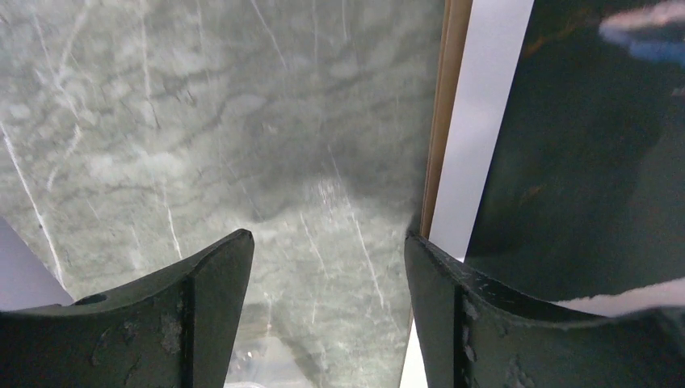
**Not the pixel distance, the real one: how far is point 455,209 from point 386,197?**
about 0.028 m

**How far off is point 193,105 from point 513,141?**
about 0.120 m

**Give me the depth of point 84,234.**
about 0.182 m

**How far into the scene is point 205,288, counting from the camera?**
about 0.098 m

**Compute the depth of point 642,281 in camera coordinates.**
about 0.140 m

